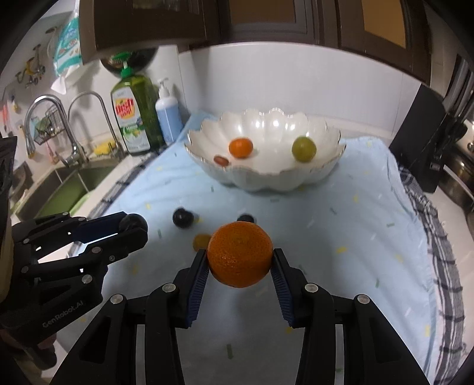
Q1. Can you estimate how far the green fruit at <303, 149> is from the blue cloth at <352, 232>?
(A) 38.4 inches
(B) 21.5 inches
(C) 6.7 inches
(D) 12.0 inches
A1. C

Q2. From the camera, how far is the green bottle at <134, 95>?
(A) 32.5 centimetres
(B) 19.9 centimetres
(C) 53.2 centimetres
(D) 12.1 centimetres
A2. A

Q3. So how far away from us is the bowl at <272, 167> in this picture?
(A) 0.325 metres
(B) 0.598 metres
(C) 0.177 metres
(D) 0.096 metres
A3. A

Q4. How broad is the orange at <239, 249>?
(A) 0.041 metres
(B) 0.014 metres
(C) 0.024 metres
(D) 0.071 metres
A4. A

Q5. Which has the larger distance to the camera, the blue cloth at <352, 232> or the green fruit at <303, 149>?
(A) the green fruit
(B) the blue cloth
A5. A

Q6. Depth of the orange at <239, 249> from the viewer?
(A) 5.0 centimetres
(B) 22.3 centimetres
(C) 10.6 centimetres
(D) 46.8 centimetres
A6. C

